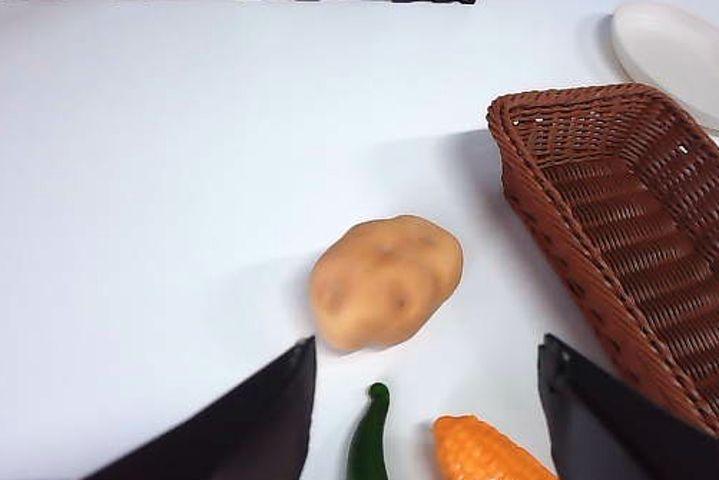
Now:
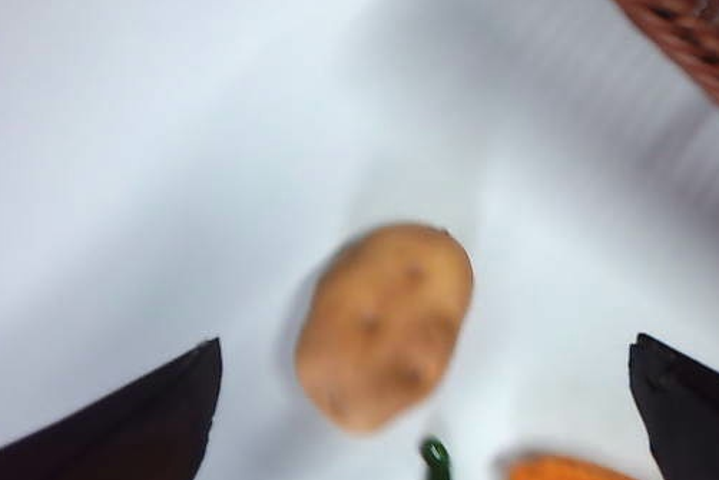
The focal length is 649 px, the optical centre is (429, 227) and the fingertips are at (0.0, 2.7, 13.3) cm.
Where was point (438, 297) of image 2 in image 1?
[438, 261]
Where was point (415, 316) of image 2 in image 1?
[418, 264]
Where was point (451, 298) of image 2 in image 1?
[447, 266]
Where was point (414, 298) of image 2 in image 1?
[421, 253]
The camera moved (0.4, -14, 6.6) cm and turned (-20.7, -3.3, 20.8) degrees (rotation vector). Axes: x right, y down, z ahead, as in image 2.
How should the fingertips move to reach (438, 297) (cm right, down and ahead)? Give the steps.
Same point in image 1: (438, 261)
Lens distortion: small
With the camera's turn undone = (438, 261) rotated by (20.7, 3.3, -20.8) degrees = (444, 12)
Parallax in y = 12 - 297 = -285 px
Pixels from centre = 12 - 227 = -215 px
Depth = (focal length * move down - pixels from centre * move ahead) / parallax = (649 * (-14) - (-215) * 6.6) / (-285) = (-9086 - (-1419)) / (-285) = -7667 / (-285) = 26.9 cm
Right of the camera = (x - centre x) * depth / focal length = (438 - 429) * 26.9 / 649 = 0.4 cm
Down from the camera = (y - centre y) * depth / focal length = (297 - 227) * 26.9 / 649 = 2.9 cm
From the fingertips = (right, down, depth) - fingertips = (0.4, 2.9, 26.9) - (0.0, 2.7, 13.3) = (0.4, 0.2, 13.6) cm
Between the fingers? no
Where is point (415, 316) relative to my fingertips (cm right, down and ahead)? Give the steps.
Same point in image 1: (418, 264)
Lens distortion: small
With the camera's turn undone = (418, 264) rotated by (20.7, 3.3, -20.8) degrees = (426, 23)
Parallax in y = 23 - 316 = -293 px
Pixels from centre = 23 - 227 = -204 px
Depth = (focal length * move down - pixels from centre * move ahead) / parallax = (649 * (-14) - (-204) * 6.6) / (-293) = (-9086 - (-1346.4)) / (-293) = -7739.6 / (-293) = 26.4 cm
Right of the camera = (x - centre x) * depth / focal length = (415 - 429) * 26.4 / 649 = -0.6 cm
Down from the camera = (y - centre y) * depth / focal length = (316 - 227) * 26.4 / 649 = 3.6 cm
From the fingertips = (right, down, depth) - fingertips = (-0.6, 3.6, 26.4) - (0.0, 2.7, 13.3) = (-0.6, 0.9, 13.1) cm
Between the fingers? no
